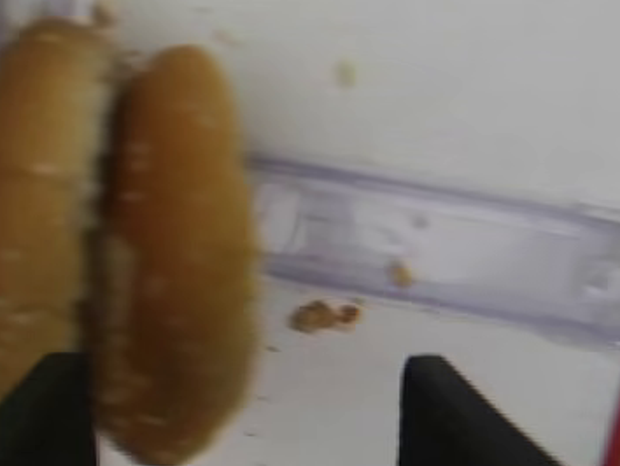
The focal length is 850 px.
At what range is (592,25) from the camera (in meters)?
0.210

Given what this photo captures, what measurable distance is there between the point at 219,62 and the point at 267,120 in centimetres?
1.9

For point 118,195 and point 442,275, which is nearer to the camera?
point 118,195

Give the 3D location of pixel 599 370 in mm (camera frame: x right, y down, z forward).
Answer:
(78, 37, 241)

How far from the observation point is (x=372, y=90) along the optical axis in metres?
0.215

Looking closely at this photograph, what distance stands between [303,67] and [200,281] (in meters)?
0.088

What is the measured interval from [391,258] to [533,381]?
0.053m

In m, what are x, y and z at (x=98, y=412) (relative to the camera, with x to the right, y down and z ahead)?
(-0.041, 0.034, 0.164)

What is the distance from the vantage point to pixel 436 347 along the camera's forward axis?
0.785ft

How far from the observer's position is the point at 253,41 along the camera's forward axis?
0.210 metres

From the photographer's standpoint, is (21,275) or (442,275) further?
(442,275)

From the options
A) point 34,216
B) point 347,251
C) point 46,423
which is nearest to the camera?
point 46,423

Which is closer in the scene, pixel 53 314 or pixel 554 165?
pixel 53 314

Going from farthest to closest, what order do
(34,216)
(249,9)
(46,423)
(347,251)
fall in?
(347,251), (249,9), (34,216), (46,423)

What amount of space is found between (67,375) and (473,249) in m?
0.142

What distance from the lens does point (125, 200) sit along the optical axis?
0.487 ft

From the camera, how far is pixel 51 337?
141 millimetres

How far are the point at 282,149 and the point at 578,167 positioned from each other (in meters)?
0.075

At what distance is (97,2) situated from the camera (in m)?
0.206

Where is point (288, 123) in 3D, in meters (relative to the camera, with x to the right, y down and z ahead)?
(-0.006, -0.028, 0.217)

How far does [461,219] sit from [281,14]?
0.071 m

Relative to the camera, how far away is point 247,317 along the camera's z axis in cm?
14.6

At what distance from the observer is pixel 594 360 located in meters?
0.240
